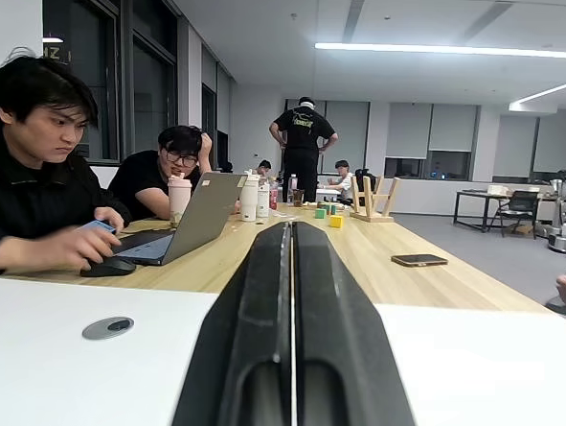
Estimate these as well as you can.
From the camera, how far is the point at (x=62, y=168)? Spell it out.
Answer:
Eighty-two centimetres.
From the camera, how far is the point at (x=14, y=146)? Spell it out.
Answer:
Seventy centimetres.
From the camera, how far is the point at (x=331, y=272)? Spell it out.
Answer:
Seven centimetres.
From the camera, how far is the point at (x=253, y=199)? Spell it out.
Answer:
One hundred thirty-three centimetres.
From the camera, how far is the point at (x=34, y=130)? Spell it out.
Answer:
Sixty-eight centimetres.
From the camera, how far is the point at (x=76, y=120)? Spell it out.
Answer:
Seventy-two centimetres.
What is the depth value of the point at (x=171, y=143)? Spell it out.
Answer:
One hundred ten centimetres.
